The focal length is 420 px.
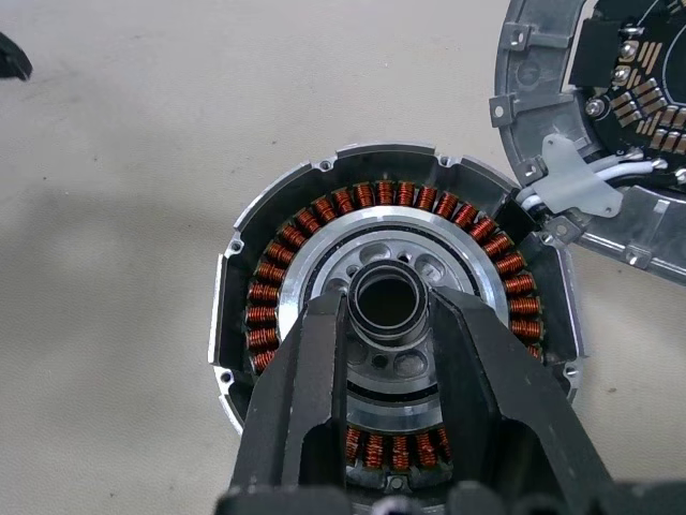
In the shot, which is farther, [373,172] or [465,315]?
[373,172]

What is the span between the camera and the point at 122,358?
5.05 inches

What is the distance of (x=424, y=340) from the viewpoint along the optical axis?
0.331ft

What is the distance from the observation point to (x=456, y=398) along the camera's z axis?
7.8 centimetres

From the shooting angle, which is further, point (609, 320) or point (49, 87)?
point (49, 87)

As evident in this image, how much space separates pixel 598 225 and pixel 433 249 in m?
0.039

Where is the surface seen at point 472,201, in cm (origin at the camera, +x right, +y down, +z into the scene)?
(3.9, -1.6, 12.1)

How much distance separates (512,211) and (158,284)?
0.360 ft

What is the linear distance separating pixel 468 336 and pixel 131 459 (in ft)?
0.332

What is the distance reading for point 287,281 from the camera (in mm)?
115

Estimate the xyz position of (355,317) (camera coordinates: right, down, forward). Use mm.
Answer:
(4, 14, 100)

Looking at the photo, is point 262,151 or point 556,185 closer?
point 556,185

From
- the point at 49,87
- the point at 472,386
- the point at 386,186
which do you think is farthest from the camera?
the point at 49,87

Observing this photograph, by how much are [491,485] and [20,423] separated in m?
0.131

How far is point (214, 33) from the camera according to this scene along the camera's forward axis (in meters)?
0.174

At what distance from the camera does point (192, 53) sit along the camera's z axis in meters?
0.171

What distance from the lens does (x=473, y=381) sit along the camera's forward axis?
0.070m

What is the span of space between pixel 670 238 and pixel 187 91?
16.2 centimetres

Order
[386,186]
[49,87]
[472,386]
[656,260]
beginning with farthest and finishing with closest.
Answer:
[49,87] → [386,186] → [656,260] → [472,386]

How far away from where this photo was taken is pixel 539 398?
0.062 metres

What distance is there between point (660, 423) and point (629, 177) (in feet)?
0.229

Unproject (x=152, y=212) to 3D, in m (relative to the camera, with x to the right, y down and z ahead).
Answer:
(-0.064, -0.015, 0.146)

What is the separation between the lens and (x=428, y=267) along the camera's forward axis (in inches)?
4.58
